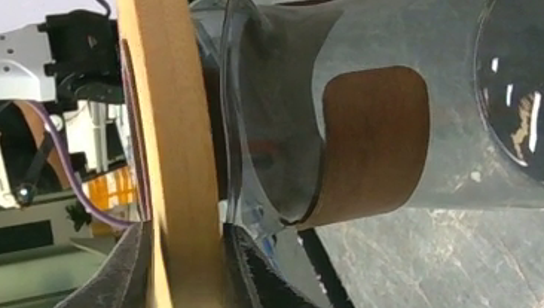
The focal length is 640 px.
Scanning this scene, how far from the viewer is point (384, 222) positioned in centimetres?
35.8

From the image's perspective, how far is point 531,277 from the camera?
0.851 feet

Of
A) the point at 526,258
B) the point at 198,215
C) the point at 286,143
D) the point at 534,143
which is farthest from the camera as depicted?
the point at 526,258

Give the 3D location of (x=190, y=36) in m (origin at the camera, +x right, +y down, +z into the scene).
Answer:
(-0.017, -0.024, 0.128)

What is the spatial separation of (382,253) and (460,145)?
19.4cm

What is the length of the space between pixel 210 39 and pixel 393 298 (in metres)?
0.244

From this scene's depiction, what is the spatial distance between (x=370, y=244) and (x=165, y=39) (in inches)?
10.71

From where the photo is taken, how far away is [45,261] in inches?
200.67

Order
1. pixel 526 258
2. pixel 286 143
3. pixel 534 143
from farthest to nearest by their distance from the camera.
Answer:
pixel 526 258
pixel 534 143
pixel 286 143

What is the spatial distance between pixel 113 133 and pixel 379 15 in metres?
1.532

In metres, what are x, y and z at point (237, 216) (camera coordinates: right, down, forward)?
(-0.009, 0.016, 0.167)

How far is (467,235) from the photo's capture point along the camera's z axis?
29.2 centimetres

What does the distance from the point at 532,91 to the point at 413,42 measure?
36mm

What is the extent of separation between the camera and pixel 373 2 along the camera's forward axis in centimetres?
18.7

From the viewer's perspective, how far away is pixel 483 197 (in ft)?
0.656

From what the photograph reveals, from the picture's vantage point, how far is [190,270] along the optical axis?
0.430 ft

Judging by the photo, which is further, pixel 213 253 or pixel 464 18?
pixel 464 18

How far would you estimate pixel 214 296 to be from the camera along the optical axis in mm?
136

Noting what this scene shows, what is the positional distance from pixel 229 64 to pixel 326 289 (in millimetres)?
319

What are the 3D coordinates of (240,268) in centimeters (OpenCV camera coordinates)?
(-0.6, 2.0, 11.3)

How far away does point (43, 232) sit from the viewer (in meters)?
5.172

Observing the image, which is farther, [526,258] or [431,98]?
[526,258]
